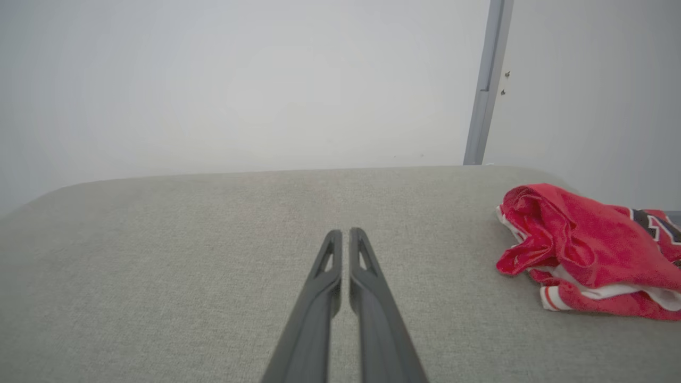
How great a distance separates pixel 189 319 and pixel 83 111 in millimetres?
726

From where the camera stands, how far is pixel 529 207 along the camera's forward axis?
0.257 m

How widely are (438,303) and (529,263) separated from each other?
8.9 centimetres

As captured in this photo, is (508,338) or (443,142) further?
(443,142)

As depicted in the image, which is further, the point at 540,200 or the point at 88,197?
the point at 88,197

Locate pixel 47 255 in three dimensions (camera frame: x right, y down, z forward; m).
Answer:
(-0.398, 0.085, 0.338)

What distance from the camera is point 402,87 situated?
0.583 metres

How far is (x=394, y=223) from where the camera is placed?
32.8 centimetres

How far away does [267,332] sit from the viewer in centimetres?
22.7

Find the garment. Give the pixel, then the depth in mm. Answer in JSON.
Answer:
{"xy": [580, 250], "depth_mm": 213}

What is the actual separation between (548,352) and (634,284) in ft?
0.339

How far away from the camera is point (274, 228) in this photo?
334mm

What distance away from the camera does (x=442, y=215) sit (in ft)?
1.102

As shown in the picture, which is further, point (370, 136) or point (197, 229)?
point (370, 136)

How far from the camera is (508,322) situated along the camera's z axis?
21.7 centimetres

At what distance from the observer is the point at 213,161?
0.707m

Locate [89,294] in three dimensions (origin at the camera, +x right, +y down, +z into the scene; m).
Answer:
(-0.273, 0.111, 0.275)

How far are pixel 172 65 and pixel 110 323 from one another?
555 millimetres
